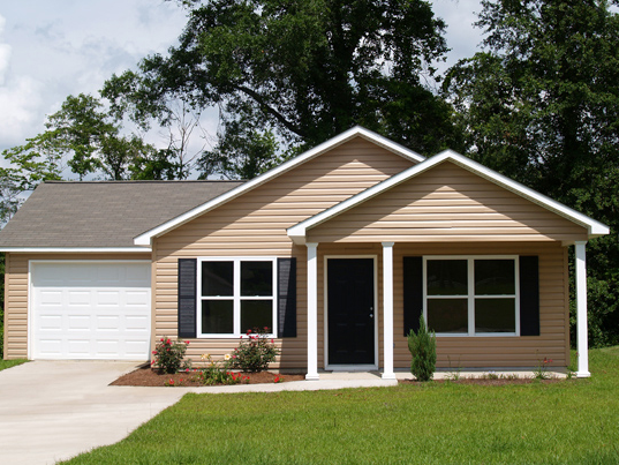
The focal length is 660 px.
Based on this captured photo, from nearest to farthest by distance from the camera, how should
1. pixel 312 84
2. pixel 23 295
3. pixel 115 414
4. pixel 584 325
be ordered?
pixel 115 414 → pixel 584 325 → pixel 23 295 → pixel 312 84

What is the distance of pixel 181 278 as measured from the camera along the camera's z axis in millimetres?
13353

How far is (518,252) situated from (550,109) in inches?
363

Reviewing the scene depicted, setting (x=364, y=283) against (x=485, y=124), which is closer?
(x=364, y=283)

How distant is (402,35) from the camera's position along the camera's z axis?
96.3 ft

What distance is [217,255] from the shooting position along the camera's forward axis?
1338cm

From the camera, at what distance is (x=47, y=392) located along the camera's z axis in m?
11.6

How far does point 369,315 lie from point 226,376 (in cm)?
314

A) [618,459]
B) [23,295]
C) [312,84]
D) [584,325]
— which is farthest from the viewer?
[312,84]

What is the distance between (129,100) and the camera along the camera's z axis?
1190 inches

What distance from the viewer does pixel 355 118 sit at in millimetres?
27724

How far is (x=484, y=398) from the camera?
990 cm

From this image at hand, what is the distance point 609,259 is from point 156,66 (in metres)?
20.1

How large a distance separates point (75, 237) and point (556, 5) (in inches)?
658

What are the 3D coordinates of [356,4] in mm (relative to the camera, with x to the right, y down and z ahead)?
(1959, -9459, 27380)

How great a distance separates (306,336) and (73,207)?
304 inches

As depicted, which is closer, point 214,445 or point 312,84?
point 214,445

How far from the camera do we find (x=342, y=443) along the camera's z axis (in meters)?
7.31

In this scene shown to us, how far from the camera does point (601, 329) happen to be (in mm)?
20993

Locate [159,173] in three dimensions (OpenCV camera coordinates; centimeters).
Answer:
(-706, -277, 3111)

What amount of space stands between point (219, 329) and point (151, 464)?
6.82 metres

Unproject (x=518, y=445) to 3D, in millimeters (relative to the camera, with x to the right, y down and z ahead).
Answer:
(2211, 2260, 7006)

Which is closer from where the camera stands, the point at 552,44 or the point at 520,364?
the point at 520,364
